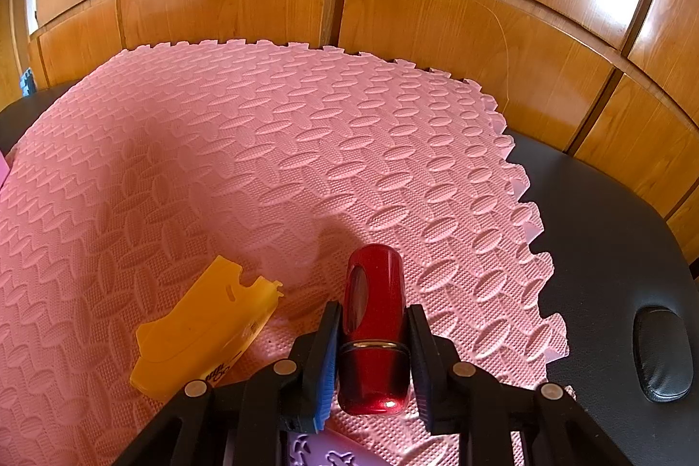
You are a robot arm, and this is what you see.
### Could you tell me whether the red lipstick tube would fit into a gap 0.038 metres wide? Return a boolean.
true

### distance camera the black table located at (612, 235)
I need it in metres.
The camera is 0.226 metres from the black table.

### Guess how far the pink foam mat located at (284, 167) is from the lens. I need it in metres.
It's roughly 0.176 metres from the lens.

